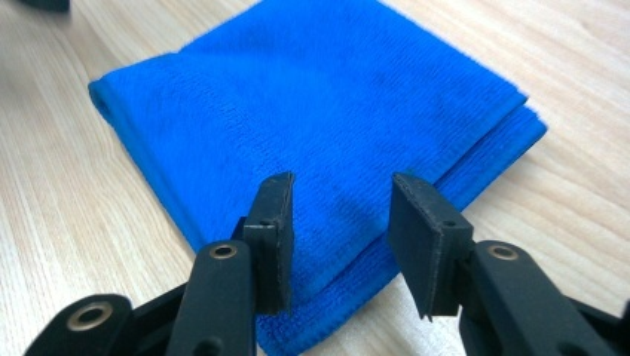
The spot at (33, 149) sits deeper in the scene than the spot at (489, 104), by 4 centimeters.
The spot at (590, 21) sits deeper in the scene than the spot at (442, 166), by 6 centimeters.
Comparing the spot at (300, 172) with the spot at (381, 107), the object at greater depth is the spot at (381, 107).
